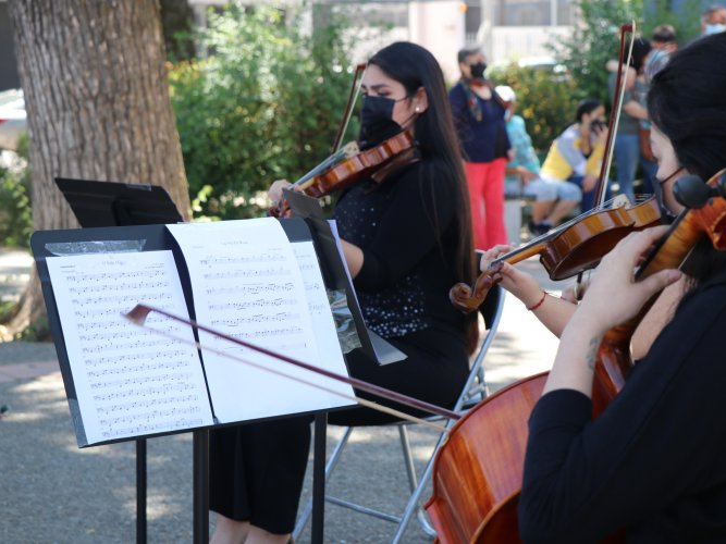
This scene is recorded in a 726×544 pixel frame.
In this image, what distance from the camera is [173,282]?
1.98 meters

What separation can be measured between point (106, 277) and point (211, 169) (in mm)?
6718

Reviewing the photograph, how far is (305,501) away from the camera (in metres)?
3.57

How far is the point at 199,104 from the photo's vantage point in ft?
28.2

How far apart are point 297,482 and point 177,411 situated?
849 millimetres

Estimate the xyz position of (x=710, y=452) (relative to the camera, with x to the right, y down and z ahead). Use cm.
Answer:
(42, 22, 134)

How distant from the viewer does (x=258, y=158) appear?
8.53 metres

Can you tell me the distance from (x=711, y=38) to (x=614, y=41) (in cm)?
907

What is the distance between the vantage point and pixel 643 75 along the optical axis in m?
7.95

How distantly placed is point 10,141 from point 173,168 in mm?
7191

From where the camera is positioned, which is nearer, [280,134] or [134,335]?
[134,335]

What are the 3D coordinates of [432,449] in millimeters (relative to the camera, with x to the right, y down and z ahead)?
(250, 639, 3973)

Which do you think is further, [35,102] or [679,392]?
[35,102]

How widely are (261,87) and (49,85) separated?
328cm

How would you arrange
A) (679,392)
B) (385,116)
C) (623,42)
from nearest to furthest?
(679,392), (623,42), (385,116)

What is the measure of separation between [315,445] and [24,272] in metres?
5.91

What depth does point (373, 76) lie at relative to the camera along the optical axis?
3.20 metres

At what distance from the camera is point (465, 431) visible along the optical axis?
1694mm

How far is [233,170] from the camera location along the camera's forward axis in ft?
28.2

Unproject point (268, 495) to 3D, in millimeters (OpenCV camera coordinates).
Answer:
(-228, 539, 2670)

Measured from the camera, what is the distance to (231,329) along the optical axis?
1980 mm

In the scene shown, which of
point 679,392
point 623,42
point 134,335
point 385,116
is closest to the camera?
point 679,392

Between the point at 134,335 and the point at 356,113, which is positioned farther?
the point at 356,113
